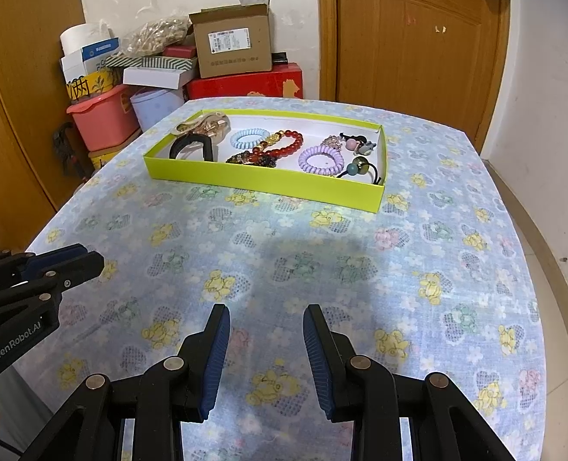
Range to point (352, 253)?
Somewhere near 21.7 centimeters.
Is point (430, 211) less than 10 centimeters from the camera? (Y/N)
N
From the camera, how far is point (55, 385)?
It's 12.3 centimeters away.
